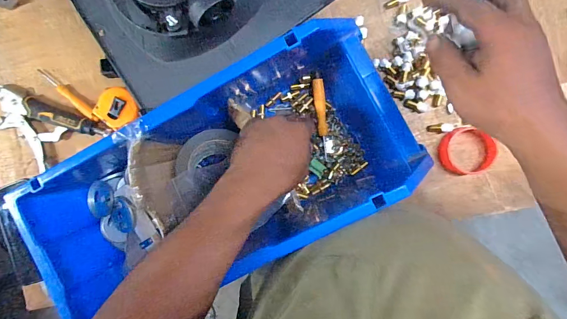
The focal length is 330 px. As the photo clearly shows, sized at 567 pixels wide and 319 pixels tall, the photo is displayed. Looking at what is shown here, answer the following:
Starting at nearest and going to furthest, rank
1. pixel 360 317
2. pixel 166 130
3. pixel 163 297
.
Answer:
1. pixel 360 317
2. pixel 163 297
3. pixel 166 130

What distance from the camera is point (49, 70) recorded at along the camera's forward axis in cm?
50.7

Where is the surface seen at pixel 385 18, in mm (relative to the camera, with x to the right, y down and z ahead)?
(146, -208, 495)

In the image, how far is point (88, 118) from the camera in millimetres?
503

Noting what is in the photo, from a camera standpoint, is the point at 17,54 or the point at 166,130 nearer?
the point at 166,130

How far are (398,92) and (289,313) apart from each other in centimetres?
37.6

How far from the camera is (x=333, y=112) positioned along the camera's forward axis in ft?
1.603

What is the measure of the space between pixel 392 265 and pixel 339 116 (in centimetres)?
27.0

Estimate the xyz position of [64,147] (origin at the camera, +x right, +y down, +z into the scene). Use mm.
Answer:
(-379, -21, 533)

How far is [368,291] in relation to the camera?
0.233m

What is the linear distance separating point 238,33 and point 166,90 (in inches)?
4.65

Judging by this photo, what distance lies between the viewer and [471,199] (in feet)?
1.640

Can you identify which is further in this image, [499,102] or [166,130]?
[166,130]

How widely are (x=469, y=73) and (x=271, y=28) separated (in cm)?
23.5

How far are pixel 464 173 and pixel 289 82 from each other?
0.279 m

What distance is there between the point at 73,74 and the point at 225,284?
435 mm

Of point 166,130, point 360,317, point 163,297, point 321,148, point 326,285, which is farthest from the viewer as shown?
point 321,148

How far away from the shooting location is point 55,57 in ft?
1.675

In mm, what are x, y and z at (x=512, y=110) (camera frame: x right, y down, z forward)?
(167, -37, 260)

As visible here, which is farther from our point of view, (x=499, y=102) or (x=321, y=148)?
(x=321, y=148)

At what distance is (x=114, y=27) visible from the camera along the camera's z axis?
0.415 meters

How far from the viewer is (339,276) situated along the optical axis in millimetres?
255

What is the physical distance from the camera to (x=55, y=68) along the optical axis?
508 mm
